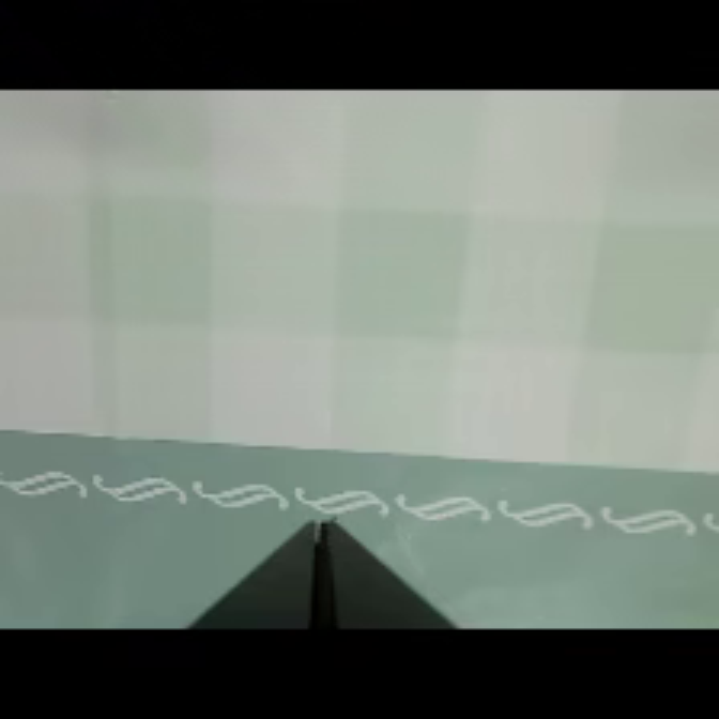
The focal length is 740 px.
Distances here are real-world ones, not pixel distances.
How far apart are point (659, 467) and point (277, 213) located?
16.3 cm

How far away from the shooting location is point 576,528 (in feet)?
0.897

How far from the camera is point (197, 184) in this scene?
0.243 m

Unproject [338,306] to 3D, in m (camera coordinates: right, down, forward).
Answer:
(0.009, -0.032, 0.253)

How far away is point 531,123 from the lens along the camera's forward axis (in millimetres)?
233

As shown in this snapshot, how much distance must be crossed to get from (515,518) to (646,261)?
0.331ft

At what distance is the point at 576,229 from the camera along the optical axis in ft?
0.796

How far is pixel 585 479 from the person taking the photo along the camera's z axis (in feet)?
0.878

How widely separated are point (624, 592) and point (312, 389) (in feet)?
0.465

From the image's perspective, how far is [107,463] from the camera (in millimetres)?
272

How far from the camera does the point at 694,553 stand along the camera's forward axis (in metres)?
0.274

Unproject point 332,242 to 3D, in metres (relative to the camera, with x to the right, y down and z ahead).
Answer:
(0.007, -0.053, 0.247)

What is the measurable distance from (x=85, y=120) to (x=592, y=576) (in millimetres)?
242

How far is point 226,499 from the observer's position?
0.274m

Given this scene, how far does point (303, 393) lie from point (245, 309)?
36 mm

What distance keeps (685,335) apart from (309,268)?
0.130 metres

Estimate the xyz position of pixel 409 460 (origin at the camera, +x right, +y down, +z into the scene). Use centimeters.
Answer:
(3.5, 2.2, 26.8)

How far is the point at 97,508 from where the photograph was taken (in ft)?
0.909
